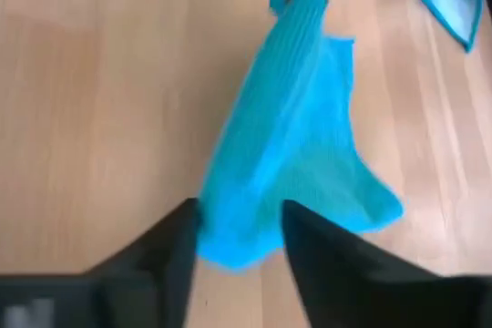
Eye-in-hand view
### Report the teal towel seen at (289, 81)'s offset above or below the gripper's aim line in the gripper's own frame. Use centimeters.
4.6 centimeters up

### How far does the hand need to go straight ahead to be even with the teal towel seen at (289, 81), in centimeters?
1.2 centimeters

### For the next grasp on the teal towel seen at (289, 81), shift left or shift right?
right

